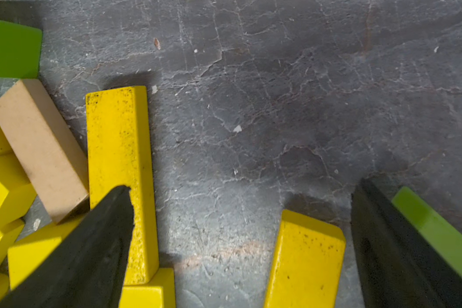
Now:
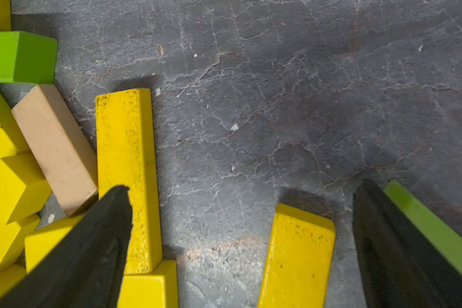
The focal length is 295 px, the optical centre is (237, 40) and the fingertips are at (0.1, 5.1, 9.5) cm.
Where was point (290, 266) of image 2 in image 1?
[297, 277]
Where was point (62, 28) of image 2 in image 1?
[48, 17]
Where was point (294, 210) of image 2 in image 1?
[301, 217]
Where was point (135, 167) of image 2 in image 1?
[130, 171]
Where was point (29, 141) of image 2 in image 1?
[11, 141]
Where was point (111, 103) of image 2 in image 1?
[103, 101]
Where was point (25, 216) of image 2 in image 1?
[8, 223]
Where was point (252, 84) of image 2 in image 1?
[257, 83]
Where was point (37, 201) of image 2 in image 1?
[20, 207]
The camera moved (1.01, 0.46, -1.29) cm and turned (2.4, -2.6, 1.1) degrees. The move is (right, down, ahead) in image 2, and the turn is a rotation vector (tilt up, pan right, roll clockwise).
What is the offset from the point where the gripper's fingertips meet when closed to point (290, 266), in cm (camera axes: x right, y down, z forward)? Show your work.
In image 1: (297, 277)
Lens distortion: small
Corrected for the turn = (297, 277) rotated by (-2.4, 2.6, -1.1) degrees = (318, 299)
Disparity in y = 299 - 266 = 33 px
Pixels from centre = 299 - 40 = 259 px
Depth = (focal length * move down - pixels from centre * move ahead) / disparity = (295 * 0.46 - 259 * (-1.29)) / 33 = (135.7 - (-334.11)) / 33 = 469.81 / 33 = 14.2 cm
Right of the camera ~ 2.5 cm
Down from the camera ~ 10.2 cm
From the fingertips = (right, down, depth) - fingertips = (2.5, 10.2, 14.2) - (0.1, 5.1, 9.5) = (2.4, 5.1, 4.7) cm
Is that point where the fingertips would close? no
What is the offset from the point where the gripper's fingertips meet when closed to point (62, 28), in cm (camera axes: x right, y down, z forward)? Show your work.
In image 1: (48, 17)
Lens distortion: small
Corrected for the turn = (48, 17) rotated by (-2.4, 2.6, -1.1) degrees = (66, 33)
Disparity in y = 33 - 28 = 5 px, too small to triangulate
Depth ~ 20.9 cm
Right of the camera = (x - centre x) * depth / focal length = (62 - 237) * 20.9 / 295 = -12.4 cm
Down from the camera = (y - centre y) * depth / focal length = (28 - 40) * 20.9 / 295 = -0.9 cm
From the fingertips = (right, down, depth) - fingertips = (-12.4, -0.9, 20.9) - (0.1, 5.1, 9.5) = (-12.5, -6.0, 11.4) cm
Is that point where the fingertips would close? no
